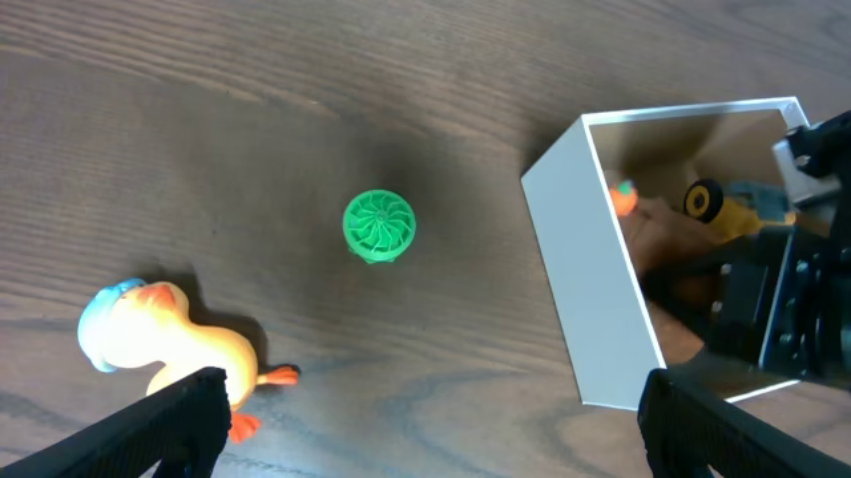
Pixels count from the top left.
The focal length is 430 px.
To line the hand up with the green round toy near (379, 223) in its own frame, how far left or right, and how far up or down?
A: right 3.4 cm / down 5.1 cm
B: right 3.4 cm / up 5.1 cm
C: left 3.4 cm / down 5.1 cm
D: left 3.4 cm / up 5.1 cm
C

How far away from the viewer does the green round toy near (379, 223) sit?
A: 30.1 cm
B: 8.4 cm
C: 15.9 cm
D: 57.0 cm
A

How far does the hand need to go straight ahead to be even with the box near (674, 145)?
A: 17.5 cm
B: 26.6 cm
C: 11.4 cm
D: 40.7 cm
B

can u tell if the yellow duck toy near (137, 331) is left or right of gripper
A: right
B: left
B

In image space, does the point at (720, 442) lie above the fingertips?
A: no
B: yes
A

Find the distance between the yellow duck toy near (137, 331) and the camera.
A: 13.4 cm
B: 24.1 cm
B

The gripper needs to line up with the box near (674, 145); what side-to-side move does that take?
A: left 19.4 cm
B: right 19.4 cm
B

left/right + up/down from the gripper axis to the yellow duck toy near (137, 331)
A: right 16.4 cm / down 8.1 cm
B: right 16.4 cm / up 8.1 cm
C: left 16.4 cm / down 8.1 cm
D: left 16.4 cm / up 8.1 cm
C

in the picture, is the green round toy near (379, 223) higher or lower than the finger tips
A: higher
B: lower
A

